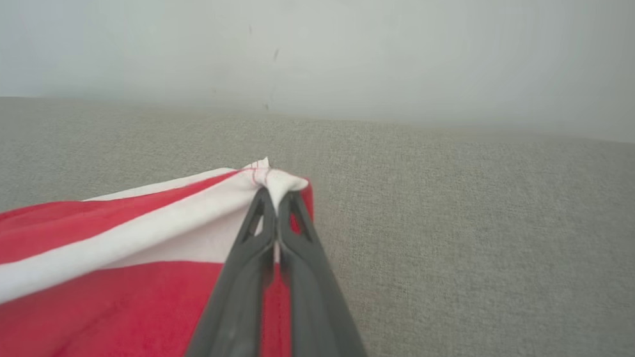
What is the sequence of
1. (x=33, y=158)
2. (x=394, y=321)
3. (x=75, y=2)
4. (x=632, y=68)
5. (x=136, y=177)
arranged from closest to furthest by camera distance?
(x=394, y=321)
(x=136, y=177)
(x=33, y=158)
(x=632, y=68)
(x=75, y=2)

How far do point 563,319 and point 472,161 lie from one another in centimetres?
14.3

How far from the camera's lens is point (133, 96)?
1.753 feet

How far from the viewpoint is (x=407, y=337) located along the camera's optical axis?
0.609 feet

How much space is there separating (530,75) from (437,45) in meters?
0.115

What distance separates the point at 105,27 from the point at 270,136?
13.86 inches

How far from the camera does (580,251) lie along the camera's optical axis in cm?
22.6

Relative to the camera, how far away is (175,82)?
0.497m

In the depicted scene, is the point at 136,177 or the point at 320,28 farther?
the point at 320,28

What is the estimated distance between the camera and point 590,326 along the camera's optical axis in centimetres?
18.9

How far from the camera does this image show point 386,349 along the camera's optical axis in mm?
181

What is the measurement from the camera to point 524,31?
360 mm

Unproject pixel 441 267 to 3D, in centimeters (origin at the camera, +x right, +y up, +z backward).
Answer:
(8.4, -6.0, -21.7)

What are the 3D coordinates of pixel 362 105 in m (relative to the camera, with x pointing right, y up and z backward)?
(0.065, 0.106, -0.459)

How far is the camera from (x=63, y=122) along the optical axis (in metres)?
0.383

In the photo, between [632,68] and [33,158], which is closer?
[33,158]

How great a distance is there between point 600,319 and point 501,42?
11.90 inches

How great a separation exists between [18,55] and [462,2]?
730mm

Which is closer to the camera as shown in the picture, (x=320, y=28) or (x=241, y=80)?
(x=320, y=28)

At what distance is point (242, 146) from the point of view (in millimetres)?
323

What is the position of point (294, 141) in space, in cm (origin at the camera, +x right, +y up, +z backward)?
(-2.3, 3.9, -32.5)

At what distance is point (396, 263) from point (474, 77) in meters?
0.296

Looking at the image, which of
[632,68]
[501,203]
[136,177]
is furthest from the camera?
[632,68]
